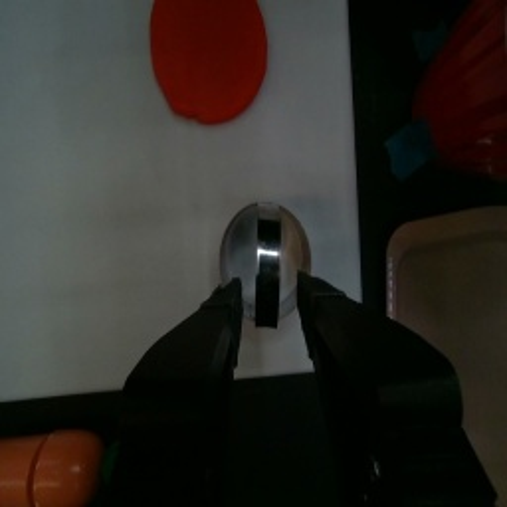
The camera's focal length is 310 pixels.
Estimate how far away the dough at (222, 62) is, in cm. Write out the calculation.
True size ≈ 7.8 cm
Endpoints: (153, 62), (266, 62)
Apparent size = 266 − 153 = 113 px
Depth = focal length × true size ÷ apparent size = 310 × 7.8 ÷ 113 = 21.4 cm
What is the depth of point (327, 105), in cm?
22.2
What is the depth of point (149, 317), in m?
0.228
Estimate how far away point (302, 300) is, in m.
0.135
